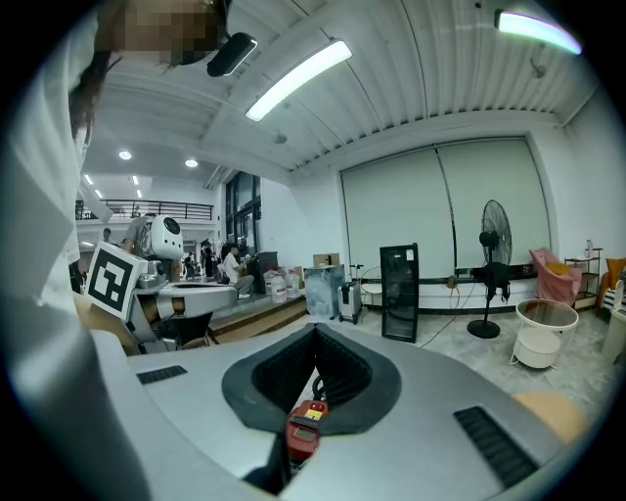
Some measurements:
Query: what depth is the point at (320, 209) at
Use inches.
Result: ~110.8 in
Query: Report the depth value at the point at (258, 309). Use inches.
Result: ~85.6 in
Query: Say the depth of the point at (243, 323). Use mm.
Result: ~1814 mm
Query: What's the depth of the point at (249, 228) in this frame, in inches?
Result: ~192.3 in
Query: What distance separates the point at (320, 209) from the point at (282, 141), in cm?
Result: ~143.9 cm
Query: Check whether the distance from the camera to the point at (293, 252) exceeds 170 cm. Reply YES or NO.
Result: YES
